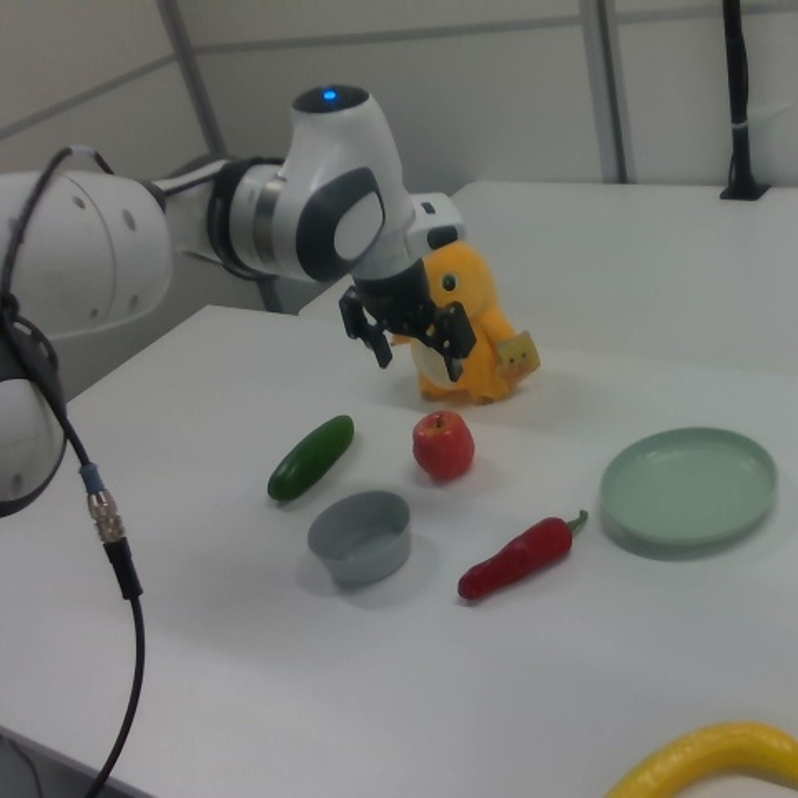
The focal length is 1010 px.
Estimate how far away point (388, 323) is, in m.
1.082
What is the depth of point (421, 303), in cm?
105.2
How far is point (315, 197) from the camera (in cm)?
86.2
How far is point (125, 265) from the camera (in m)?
0.667
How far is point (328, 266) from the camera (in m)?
0.885
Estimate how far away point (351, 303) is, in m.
1.099
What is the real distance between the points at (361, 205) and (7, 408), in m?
0.409
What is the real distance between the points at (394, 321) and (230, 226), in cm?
24.4
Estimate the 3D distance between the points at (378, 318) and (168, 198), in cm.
29.1
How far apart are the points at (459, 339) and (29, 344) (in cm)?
53.5
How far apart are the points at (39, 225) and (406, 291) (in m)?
0.446
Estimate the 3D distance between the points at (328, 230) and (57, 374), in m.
0.317
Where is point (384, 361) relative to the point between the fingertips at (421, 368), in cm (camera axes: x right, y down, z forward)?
-4.3, -0.8, 0.7
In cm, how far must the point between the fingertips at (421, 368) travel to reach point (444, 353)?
6.9
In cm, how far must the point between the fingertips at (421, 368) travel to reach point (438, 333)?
7.6
